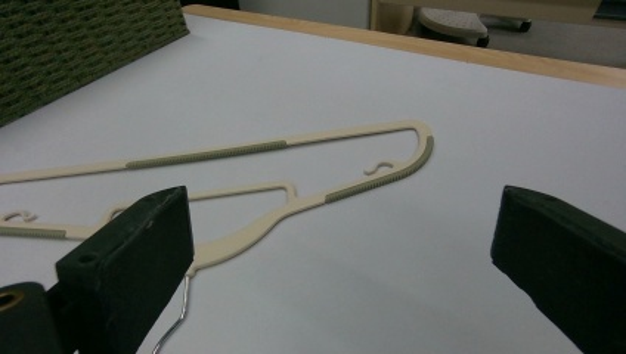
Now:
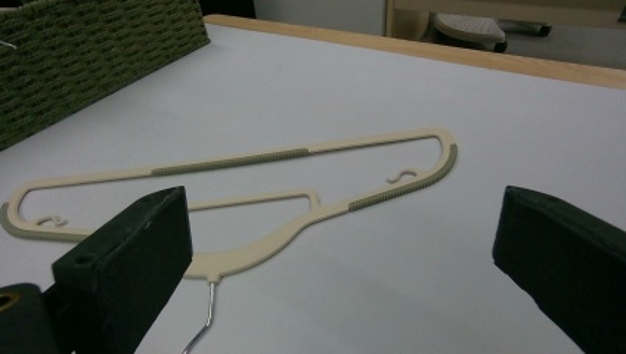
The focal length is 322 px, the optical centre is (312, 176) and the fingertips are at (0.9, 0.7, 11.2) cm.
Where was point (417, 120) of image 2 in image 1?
[395, 112]
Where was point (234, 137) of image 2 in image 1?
[211, 130]
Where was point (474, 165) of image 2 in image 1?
[451, 158]
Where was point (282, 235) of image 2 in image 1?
[258, 227]
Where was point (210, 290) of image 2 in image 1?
[185, 284]
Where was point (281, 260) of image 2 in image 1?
[258, 252]
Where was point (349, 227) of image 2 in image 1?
[327, 219]
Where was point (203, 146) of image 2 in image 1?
[180, 139]
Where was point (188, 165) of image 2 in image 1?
[165, 158]
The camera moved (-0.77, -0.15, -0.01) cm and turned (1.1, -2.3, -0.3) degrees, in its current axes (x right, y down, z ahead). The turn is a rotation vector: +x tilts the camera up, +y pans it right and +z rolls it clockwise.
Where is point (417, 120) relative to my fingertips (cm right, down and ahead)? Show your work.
In image 1: (395, 112)
Lens distortion: small
With the camera's turn undone = (395, 112) rotated by (-1.1, 2.3, 0.3) degrees = (409, 118)
Shift in x = 409 − 417 = -8 px, too small to triangulate
Estimated depth ≈ 32.2 cm
Right of the camera = (x − centre x) × depth ÷ focal length = (417 − 312) × 32.2 ÷ 322 = 10.5 cm
Down from the camera = (y − centre y) × depth ÷ focal length = (120 − 176) × 32.2 ÷ 322 = -5.6 cm
From the fingertips = (right, down, depth) − fingertips = (10.5, -5.6, 32.2) − (0.9, 0.7, 11.2) = (9.6, -6.3, 21.0) cm
Between the fingers? no
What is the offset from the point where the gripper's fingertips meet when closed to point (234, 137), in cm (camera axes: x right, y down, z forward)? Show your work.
In image 1: (211, 130)
Lens distortion: small
With the camera's turn undone = (211, 130) rotated by (-1.1, 2.3, 0.3) degrees = (225, 136)
Shift in x = 225 − 234 = -9 px, too small to triangulate
Estimated depth ≈ 33.1 cm
Right of the camera = (x − centre x) × depth ÷ focal length = (234 − 312) × 33.1 ÷ 322 = -8.0 cm
Down from the camera = (y − centre y) × depth ÷ focal length = (137 − 176) × 33.1 ÷ 322 = -4.0 cm
From the fingertips = (right, down, depth) − fingertips = (-8.0, -4.0, 33.1) − (0.9, 0.7, 11.2) = (-8.9, -4.7, 21.9) cm
Between the fingers? no
